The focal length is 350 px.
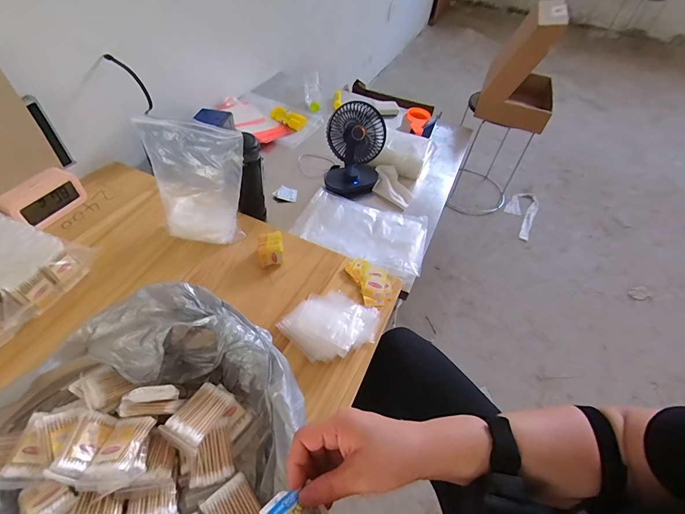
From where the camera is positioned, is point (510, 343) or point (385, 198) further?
point (510, 343)

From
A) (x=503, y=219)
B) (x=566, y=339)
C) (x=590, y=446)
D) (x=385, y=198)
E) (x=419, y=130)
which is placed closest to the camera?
(x=590, y=446)

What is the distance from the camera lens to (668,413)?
315 millimetres

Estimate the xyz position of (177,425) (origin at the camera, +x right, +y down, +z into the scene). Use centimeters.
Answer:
(-21.4, 21.9, 45.3)

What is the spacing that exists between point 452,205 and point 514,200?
0.417 metres

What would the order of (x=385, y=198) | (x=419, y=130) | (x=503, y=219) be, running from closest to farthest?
1. (x=385, y=198)
2. (x=419, y=130)
3. (x=503, y=219)

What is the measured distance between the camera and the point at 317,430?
0.307 meters

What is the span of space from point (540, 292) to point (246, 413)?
133.2cm

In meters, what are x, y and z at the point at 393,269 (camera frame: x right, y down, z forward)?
(0.115, 0.028, 0.783)

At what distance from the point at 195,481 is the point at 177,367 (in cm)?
15.4

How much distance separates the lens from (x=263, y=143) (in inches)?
42.31

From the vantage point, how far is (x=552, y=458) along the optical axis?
0.326 m

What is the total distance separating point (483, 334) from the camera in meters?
1.263

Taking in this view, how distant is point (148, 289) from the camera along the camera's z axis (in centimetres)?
53.6

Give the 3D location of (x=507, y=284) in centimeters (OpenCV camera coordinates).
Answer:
(68.9, 11.4, 145.2)

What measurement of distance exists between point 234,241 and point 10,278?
360 mm

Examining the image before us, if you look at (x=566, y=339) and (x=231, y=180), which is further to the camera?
(x=566, y=339)

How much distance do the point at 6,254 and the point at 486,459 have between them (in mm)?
764

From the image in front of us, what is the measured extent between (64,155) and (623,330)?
185.3 cm

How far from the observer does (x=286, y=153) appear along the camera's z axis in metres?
1.049

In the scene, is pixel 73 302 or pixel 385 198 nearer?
pixel 73 302

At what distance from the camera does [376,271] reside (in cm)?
72.3

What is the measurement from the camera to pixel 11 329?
562 millimetres
